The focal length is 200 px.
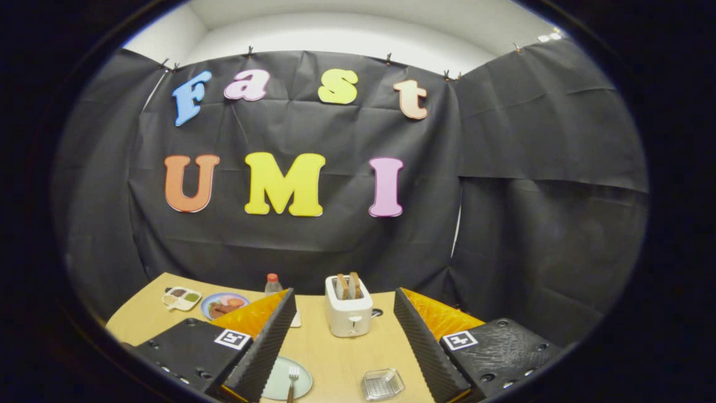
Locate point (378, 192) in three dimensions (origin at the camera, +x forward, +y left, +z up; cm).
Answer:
(88.9, -9.0, 4.4)

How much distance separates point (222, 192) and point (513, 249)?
1246 mm

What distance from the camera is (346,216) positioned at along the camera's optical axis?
0.863 m

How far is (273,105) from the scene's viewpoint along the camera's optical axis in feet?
2.542

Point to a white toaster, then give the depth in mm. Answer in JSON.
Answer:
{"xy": [348, 314], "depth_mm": 462}

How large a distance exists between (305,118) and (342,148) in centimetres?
23.6

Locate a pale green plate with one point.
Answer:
(278, 383)

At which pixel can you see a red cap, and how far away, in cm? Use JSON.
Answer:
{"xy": [272, 277], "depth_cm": 49.4}

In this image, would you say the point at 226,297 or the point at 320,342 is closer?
the point at 320,342

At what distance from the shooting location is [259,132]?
2.513 feet

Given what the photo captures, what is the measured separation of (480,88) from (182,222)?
169.2 cm

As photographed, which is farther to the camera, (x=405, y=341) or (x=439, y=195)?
(x=439, y=195)

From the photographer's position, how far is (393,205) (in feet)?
2.975

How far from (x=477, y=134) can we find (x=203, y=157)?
132.4cm

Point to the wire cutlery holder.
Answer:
[383, 383]

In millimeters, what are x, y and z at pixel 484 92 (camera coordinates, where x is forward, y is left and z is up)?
(727, -664, 644)

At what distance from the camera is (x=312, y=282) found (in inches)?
32.70

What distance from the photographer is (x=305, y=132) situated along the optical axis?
32.10 inches

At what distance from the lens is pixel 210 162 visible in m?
0.712

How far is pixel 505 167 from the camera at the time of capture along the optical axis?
67.2 centimetres

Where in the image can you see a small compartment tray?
(180,298)

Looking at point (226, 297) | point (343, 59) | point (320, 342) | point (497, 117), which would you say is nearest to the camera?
point (320, 342)
